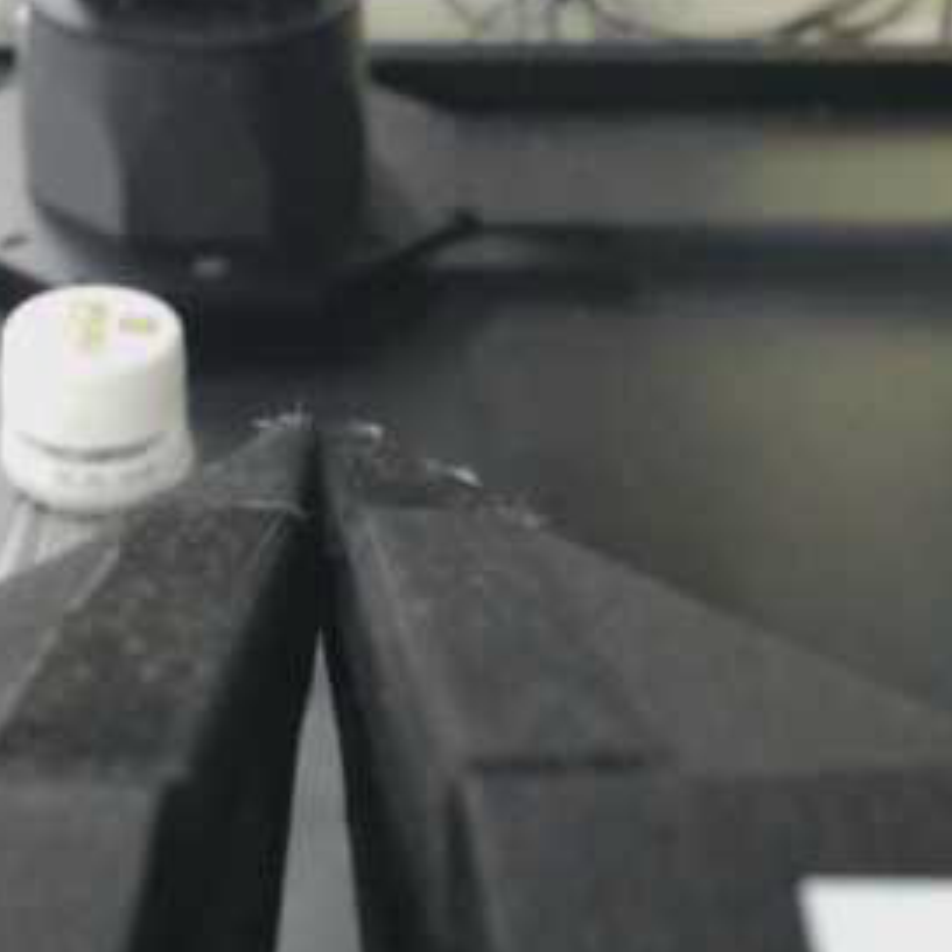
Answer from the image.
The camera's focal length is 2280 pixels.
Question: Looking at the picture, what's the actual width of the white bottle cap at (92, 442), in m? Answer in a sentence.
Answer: The white bottle cap at (92, 442) measures 0.030 metres across.

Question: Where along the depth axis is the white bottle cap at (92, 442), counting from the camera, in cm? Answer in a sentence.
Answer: The camera sees the white bottle cap at (92, 442) at a depth of 36.5 centimetres.

